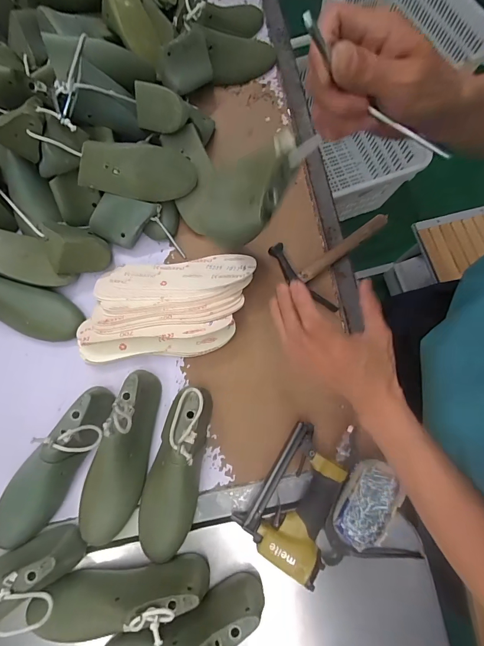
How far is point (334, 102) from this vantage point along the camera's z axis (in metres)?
0.234

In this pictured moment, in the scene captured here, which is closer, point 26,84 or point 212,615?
point 212,615

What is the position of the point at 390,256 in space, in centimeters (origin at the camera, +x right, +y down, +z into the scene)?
(64.4, -28.8, 144.6)

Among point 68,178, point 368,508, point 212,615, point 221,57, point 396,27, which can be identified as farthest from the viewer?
point 221,57

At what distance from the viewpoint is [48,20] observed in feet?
1.835

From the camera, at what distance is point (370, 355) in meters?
0.331

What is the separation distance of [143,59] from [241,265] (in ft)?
1.305

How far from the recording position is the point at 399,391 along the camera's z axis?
0.331 metres

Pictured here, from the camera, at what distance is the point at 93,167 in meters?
0.529

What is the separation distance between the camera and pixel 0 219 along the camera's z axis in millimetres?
579

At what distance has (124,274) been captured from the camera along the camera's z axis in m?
0.596

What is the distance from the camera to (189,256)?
2.120 feet

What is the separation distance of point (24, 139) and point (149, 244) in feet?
0.795

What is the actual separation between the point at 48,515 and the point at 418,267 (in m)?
1.209

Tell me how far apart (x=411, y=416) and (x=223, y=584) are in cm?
39.3

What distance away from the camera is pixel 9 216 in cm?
58.8

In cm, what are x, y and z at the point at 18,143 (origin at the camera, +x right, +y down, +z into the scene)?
(-35.6, -28.6, 53.1)

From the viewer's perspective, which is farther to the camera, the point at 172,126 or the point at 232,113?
the point at 232,113

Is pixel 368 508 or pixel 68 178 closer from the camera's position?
pixel 368 508

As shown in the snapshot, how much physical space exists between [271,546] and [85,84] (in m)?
0.752

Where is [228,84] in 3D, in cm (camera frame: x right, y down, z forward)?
(-2.9, -50.1, 70.1)

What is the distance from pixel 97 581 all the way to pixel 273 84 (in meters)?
0.944

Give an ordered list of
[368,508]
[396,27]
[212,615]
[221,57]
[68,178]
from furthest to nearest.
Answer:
1. [221,57]
2. [68,178]
3. [368,508]
4. [212,615]
5. [396,27]
